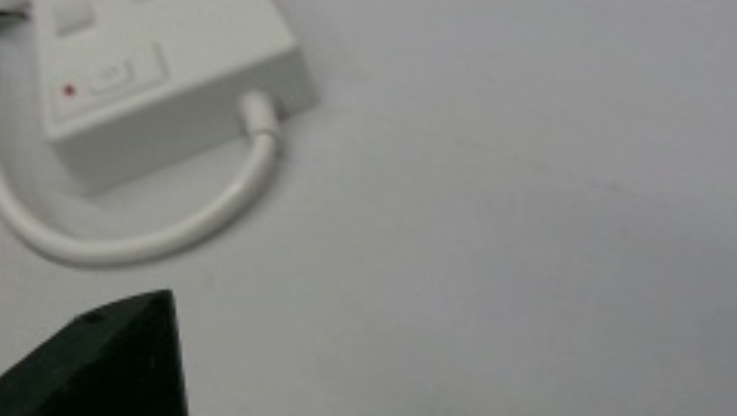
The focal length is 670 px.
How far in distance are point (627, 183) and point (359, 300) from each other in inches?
3.26

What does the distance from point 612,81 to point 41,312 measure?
0.190 metres

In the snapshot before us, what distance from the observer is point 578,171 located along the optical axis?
194 millimetres

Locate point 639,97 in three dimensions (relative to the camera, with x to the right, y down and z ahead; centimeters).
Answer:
(8.7, -3.5, 21.1)

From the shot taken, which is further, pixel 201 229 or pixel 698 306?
pixel 201 229

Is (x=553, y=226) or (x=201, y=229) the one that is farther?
(x=201, y=229)

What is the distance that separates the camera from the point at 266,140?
0.716 ft

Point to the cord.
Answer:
(90,251)

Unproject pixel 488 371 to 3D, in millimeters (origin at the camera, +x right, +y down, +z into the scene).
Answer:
(29, 39, 154)

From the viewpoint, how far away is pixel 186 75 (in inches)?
8.95

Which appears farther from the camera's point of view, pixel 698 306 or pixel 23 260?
pixel 23 260

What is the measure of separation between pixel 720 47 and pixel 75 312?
21.9cm

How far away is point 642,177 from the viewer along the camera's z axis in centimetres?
18.7

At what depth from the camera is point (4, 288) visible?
21.2 cm

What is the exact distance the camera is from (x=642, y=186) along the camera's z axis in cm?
18.4

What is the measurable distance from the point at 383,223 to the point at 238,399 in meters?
0.064

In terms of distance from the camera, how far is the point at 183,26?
251 millimetres

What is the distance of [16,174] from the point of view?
0.831 feet
